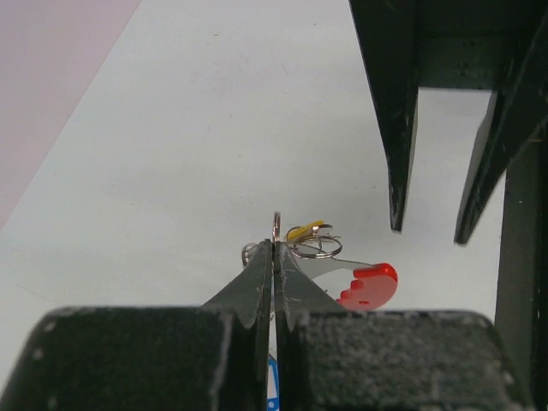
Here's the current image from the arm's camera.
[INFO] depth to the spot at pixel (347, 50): 0.499 metres
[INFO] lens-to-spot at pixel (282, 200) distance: 0.425 metres
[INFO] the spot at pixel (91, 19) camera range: 0.611 metres
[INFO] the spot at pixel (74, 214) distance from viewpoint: 0.513 metres
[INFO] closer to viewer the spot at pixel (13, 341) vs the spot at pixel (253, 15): The spot at pixel (13, 341)
